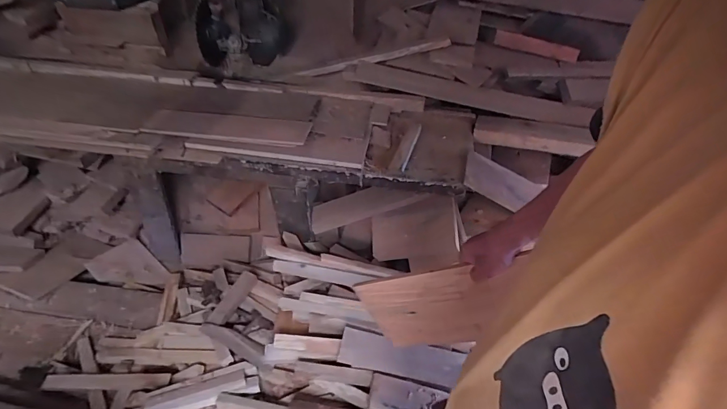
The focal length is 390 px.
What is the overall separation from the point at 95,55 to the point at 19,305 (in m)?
1.184

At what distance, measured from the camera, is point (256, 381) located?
1374mm

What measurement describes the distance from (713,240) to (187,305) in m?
1.832

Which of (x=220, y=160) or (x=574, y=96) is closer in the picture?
(x=220, y=160)

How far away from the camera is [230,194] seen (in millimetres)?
1908

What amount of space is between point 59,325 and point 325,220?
1.284m

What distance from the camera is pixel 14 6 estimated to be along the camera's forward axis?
6.037 ft

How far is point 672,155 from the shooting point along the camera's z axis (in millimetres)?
183

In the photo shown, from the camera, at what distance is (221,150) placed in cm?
134.6

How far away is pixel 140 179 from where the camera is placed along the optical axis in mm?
1644

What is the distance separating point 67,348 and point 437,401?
148.0 cm

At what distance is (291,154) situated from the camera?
4.320 ft

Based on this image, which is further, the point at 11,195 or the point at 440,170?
the point at 11,195

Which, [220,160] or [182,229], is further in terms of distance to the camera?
[182,229]

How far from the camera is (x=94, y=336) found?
164.3 cm

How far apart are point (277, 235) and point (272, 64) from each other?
0.823 m

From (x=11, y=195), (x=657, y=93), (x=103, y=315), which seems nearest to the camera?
(x=657, y=93)

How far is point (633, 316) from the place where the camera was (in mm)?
172

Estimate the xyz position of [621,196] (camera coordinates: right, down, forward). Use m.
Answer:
(0.136, -0.004, 0.206)

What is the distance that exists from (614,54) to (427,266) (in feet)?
4.313

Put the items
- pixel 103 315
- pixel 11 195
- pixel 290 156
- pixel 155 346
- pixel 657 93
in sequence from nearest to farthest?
pixel 657 93 < pixel 290 156 < pixel 155 346 < pixel 103 315 < pixel 11 195

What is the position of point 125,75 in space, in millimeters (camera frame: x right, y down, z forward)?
(-1019, -555, 1687)

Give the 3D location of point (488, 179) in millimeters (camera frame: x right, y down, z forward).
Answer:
(419, -82, 1311)
